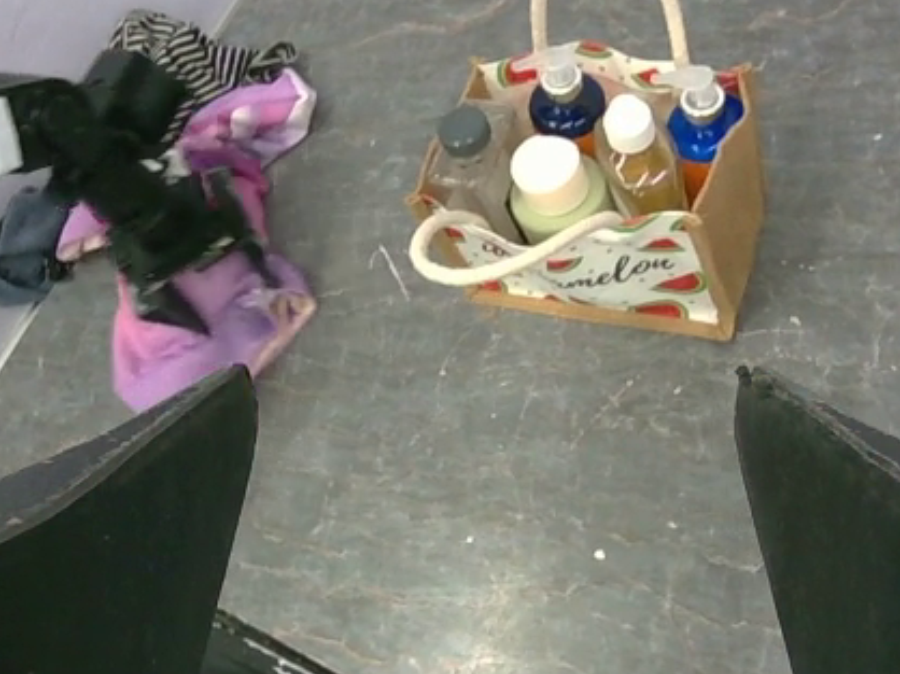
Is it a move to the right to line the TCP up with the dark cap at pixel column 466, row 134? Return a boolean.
false
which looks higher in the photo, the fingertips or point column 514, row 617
In the photo, the fingertips appear higher than point column 514, row 617.
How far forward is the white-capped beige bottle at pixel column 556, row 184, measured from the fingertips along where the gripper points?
32.6 centimetres ahead.
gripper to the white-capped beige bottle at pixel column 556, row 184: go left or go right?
From what I can see, right.
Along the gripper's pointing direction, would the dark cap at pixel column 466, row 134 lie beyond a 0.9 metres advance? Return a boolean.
false
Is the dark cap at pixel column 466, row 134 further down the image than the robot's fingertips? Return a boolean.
False.
